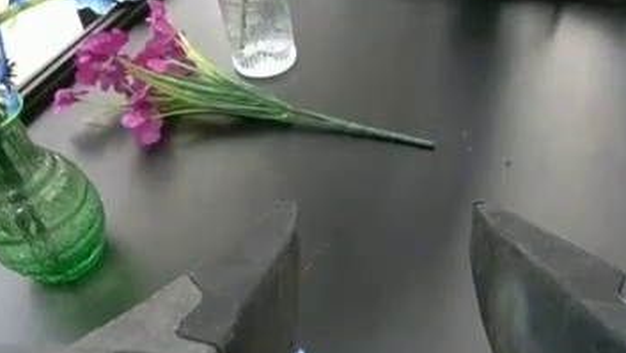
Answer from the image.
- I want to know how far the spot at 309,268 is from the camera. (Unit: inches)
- 15.5 inches
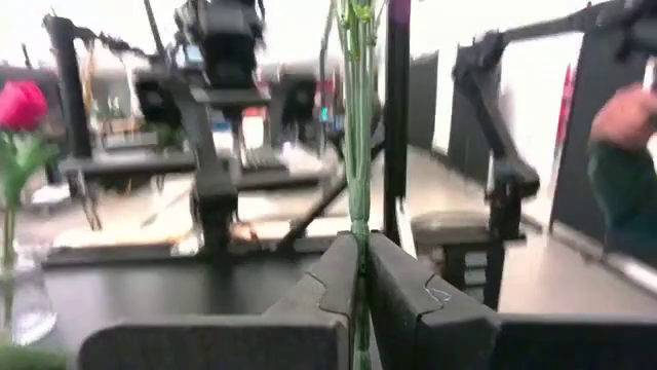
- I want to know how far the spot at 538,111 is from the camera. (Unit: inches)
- 135.6 inches
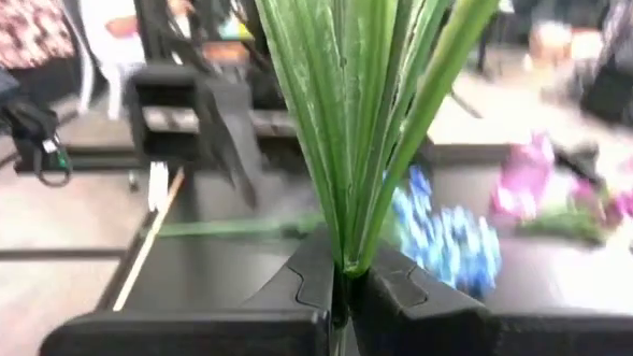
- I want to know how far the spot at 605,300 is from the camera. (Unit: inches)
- 15.8 inches
